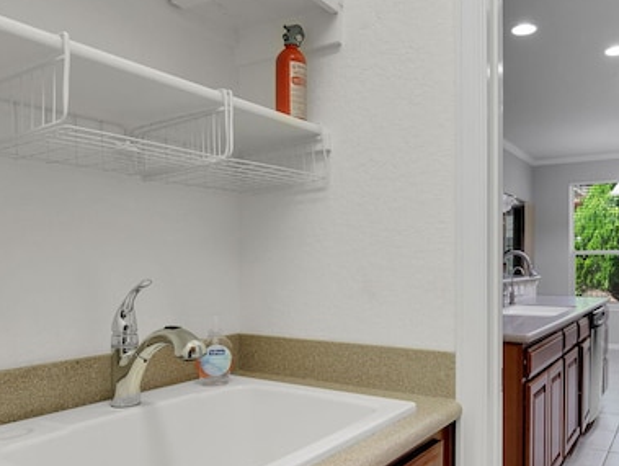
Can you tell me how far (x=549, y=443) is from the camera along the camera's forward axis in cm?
223

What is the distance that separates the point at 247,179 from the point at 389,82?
1.37ft

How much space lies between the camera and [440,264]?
1.18 m

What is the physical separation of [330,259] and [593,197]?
20.6 ft

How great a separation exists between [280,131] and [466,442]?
2.75 feet

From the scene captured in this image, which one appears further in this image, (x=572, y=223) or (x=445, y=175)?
(x=572, y=223)

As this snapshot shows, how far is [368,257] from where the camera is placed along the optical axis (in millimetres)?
1298

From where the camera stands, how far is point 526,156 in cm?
648

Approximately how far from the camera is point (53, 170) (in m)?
1.18

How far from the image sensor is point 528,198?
6691 millimetres

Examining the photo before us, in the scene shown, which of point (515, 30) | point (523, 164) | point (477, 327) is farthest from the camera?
point (523, 164)

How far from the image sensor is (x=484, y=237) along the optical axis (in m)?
1.13

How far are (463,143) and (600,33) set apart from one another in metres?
2.55

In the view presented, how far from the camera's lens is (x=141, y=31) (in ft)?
4.41

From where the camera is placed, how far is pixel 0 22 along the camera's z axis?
823mm

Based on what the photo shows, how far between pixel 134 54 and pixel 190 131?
23 cm

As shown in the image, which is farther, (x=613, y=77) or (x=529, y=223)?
(x=529, y=223)

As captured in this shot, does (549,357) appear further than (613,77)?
No

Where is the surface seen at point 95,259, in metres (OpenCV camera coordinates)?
(-0.45, 0.06, 1.24)

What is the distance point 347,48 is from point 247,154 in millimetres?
399

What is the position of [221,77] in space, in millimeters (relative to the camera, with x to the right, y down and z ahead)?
(-230, -419, 1542)

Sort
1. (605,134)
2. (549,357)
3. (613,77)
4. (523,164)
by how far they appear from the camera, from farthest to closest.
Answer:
(523,164)
(605,134)
(613,77)
(549,357)

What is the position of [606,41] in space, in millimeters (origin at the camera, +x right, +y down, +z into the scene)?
(1826, -1175, 3153)
